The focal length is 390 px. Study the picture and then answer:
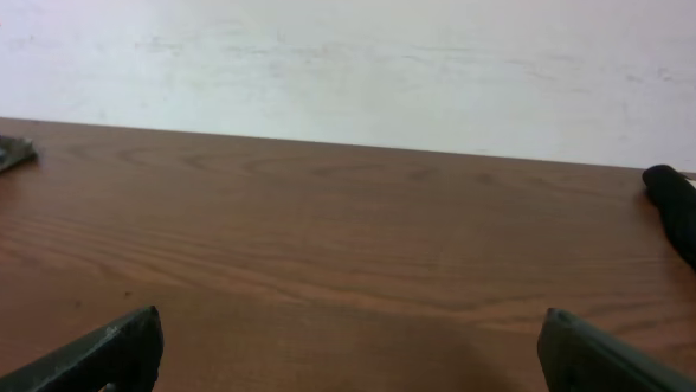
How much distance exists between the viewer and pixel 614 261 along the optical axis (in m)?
0.389

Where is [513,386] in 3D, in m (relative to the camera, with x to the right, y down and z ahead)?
(0.116, 0.134, 0.267)

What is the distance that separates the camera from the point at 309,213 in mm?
454

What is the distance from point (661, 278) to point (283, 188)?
1.383 feet

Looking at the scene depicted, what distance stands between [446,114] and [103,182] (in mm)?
492

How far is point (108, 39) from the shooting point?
614 millimetres

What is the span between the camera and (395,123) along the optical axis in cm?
60.1

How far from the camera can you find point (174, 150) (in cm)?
60.1

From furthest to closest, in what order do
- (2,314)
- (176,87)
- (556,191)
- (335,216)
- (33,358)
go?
(176,87) → (556,191) → (335,216) → (2,314) → (33,358)

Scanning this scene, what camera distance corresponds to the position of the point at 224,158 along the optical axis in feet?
1.914

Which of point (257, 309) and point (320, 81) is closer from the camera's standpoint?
point (257, 309)

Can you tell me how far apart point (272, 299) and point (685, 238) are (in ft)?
1.406

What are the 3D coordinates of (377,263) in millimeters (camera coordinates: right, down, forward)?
(29, 67, 380)

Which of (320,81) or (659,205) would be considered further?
(320,81)

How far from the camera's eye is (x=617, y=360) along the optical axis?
0.227 feet

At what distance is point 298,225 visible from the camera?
0.434 metres

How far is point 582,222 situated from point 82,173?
25.84 inches

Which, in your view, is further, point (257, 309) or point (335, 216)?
point (335, 216)

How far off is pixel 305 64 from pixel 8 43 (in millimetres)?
518

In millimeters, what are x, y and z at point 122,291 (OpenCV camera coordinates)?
(-200, 85, 339)

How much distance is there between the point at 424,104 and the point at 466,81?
0.068 meters

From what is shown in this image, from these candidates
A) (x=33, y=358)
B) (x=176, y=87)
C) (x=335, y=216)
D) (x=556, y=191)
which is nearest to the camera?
(x=33, y=358)

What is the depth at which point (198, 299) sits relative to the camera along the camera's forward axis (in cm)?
33.4
